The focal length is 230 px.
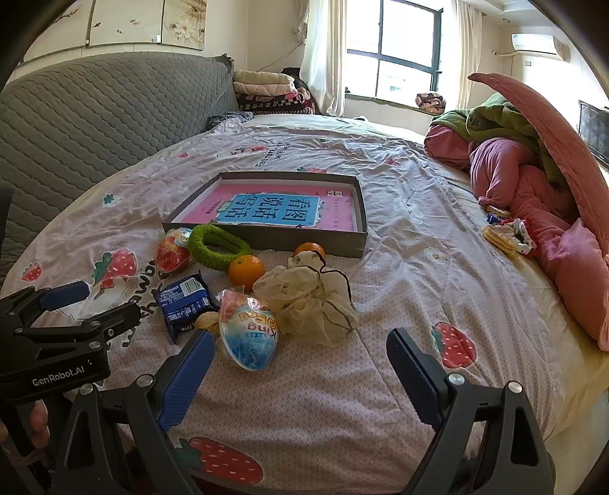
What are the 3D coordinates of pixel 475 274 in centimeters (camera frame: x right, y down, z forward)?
(25.7, 1.2, 27.6)

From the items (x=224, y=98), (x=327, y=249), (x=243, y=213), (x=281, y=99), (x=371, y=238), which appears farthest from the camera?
(x=281, y=99)

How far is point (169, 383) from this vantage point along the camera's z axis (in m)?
0.07

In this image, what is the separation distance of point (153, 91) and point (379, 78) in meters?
3.19

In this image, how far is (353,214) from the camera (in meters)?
0.38

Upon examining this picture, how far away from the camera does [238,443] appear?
13.8 cm

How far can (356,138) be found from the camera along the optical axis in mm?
834

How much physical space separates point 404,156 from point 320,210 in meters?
0.54

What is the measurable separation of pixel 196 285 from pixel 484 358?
33.0 cm

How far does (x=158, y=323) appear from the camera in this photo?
21.2 cm

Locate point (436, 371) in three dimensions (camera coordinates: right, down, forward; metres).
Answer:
(0.051, 0.040, 0.072)

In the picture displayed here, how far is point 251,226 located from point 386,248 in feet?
0.62

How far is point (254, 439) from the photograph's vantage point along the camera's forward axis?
139 mm

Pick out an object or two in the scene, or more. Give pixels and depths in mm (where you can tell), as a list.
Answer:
- bed (399,236): 343 mm
- cream scrunchie (312,301): 196 mm
- grey box (357,197)
- pink pillow (575,273)
- air conditioner (536,44)
- curtained window (404,50)

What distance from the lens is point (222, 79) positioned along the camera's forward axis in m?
1.26

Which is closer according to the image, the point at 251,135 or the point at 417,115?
the point at 251,135

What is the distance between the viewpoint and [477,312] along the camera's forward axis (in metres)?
0.23
